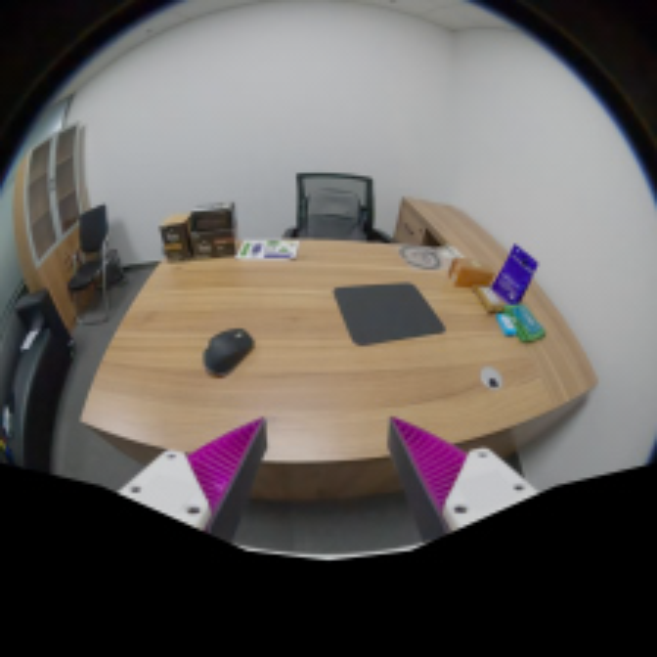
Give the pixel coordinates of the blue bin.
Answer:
Not in this picture
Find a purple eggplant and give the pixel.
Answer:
No purple eggplant visible
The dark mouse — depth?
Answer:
~469 millimeters
